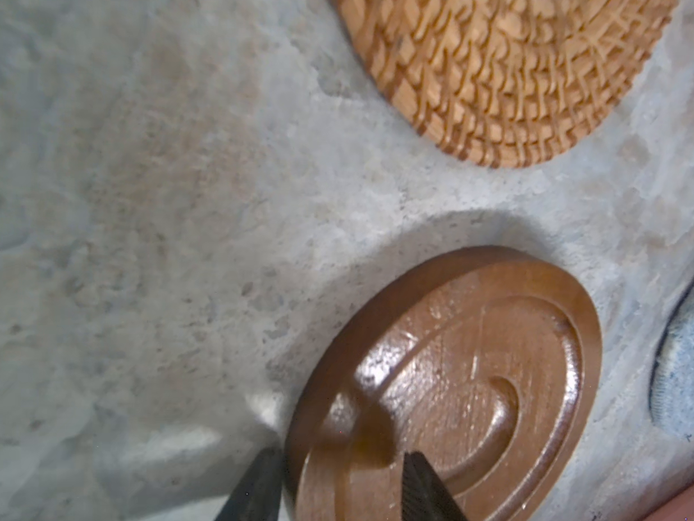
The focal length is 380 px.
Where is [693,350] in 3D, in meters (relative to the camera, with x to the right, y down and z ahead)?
(0.157, 0.038, 0.172)

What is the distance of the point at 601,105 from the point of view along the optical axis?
0.10m

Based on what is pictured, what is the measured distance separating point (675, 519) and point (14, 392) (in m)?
0.31

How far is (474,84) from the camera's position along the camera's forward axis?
0.269 ft

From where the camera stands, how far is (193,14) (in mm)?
62

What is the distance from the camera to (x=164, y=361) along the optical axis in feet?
0.26

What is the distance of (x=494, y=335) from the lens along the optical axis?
0.11 meters

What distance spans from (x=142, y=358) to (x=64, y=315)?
1.6 cm

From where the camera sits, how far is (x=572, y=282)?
11.0 cm

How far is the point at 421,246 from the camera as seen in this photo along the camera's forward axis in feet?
0.32

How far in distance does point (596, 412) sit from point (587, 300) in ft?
0.26

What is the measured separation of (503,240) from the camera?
109 millimetres

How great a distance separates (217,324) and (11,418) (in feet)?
0.13

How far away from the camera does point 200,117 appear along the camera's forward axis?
0.07 m

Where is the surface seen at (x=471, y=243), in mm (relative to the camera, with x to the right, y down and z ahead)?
(34, -4, 104)

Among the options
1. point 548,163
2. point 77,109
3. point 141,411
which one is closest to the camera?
point 77,109

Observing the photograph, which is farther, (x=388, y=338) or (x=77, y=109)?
(x=388, y=338)

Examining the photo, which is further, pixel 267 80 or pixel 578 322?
pixel 578 322

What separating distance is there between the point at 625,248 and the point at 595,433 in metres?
0.09

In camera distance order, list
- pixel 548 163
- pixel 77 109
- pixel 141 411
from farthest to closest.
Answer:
1. pixel 548 163
2. pixel 141 411
3. pixel 77 109

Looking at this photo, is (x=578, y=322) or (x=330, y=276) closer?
(x=330, y=276)

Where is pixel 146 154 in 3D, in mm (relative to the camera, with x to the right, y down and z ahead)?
(-35, -17, 65)
